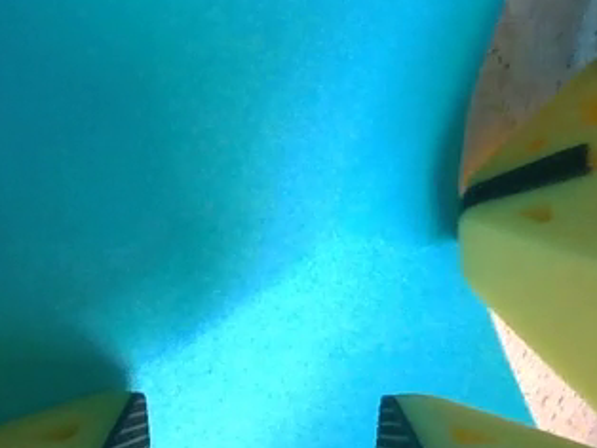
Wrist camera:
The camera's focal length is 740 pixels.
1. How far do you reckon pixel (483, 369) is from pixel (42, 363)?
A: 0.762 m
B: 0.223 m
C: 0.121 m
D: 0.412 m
C: 0.121 m
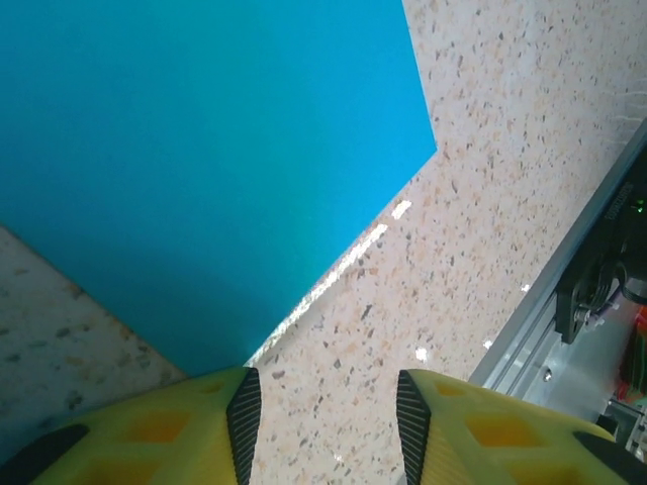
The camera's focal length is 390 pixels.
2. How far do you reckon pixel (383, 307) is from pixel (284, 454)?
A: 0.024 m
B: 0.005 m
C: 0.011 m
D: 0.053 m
D: 0.053 m
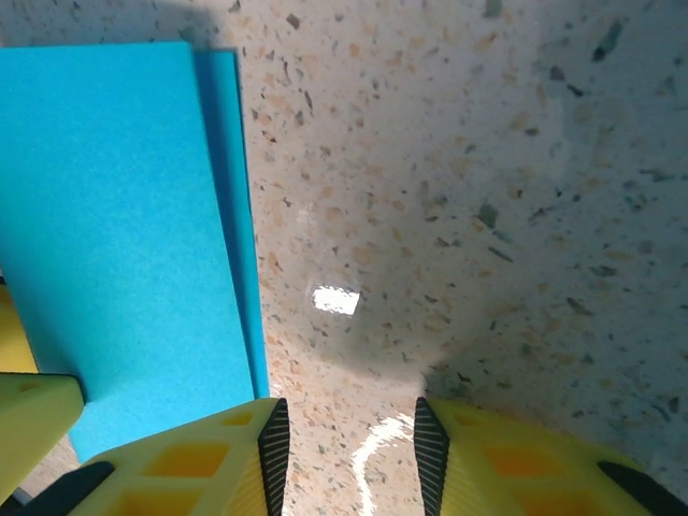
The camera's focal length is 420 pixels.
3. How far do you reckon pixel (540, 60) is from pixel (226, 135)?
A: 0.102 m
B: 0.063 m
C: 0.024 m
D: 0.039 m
B: 0.063 m
